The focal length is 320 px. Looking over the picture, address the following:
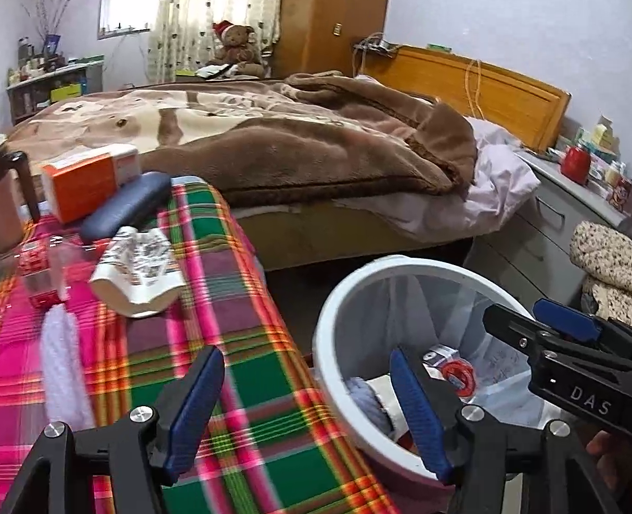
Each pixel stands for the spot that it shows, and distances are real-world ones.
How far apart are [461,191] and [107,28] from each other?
2.770 metres

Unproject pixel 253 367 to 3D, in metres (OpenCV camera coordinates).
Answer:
(-0.045, 0.078, 0.215)

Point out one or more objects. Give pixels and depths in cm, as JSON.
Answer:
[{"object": "orange box", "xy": [87, 180], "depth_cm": 31.0}, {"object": "plaid counter", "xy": [235, 485], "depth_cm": 14.6}, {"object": "crumpled wrapper", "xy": [139, 268], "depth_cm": 25.3}]

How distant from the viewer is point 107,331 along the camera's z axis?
0.213 m

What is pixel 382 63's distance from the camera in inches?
68.27

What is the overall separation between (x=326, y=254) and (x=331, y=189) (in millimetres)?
162

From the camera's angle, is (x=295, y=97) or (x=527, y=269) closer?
(x=527, y=269)

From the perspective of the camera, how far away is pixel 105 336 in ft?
0.685

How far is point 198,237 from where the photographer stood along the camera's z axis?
32.5cm

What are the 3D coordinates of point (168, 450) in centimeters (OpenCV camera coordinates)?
(-3.7, 4.8, 6.3)

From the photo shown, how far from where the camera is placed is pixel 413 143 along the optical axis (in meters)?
0.917

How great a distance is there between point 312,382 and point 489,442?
0.548 feet

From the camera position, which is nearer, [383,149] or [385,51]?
[383,149]

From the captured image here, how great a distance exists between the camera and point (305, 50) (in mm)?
1746

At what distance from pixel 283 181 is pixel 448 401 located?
0.605 meters

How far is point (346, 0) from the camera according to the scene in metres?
1.586

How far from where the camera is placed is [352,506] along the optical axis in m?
0.143
